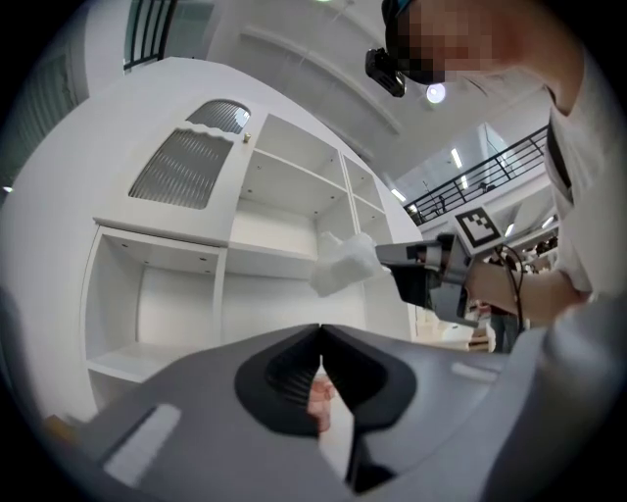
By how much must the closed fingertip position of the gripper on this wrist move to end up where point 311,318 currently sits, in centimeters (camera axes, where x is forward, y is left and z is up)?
(45.6, 2.5, -22.1)

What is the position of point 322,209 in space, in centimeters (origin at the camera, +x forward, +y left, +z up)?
(68.9, -3.6, 19.6)

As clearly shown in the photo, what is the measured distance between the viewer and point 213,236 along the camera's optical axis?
24.3 cm

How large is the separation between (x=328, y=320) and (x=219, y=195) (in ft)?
1.963

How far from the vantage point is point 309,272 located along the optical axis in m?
0.484

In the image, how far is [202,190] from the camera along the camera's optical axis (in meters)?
0.253

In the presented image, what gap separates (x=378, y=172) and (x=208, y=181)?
595.6cm

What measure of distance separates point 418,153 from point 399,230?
15.116ft

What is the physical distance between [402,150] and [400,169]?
0.664m

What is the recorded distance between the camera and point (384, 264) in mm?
217

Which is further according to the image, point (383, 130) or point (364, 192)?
point (383, 130)

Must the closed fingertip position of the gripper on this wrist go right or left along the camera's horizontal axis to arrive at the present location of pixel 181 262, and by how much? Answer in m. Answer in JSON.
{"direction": "left", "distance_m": 0.324}

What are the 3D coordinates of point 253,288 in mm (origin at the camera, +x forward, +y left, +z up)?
(484, 216, -134)

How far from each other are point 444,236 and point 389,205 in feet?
5.313

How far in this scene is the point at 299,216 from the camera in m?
0.712

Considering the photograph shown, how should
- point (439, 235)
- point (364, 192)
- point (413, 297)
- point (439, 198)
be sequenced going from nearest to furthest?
point (439, 235) → point (413, 297) → point (364, 192) → point (439, 198)

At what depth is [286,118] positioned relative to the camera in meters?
1.030

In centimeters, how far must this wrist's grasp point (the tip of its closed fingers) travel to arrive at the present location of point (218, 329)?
21.5

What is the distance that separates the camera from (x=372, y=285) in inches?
29.58

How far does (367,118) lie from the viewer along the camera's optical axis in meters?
3.400

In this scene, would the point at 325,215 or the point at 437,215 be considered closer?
the point at 325,215

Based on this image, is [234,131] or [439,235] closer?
[439,235]

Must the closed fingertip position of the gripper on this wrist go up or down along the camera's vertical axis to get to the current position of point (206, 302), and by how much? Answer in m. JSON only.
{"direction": "down", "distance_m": 0.108}

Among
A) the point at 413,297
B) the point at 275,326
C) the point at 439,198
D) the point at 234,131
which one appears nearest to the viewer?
the point at 413,297

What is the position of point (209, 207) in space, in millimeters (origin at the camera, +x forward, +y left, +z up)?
(252, 212, 86)

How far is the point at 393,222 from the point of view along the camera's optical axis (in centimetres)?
142.3

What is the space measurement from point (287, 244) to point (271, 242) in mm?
70
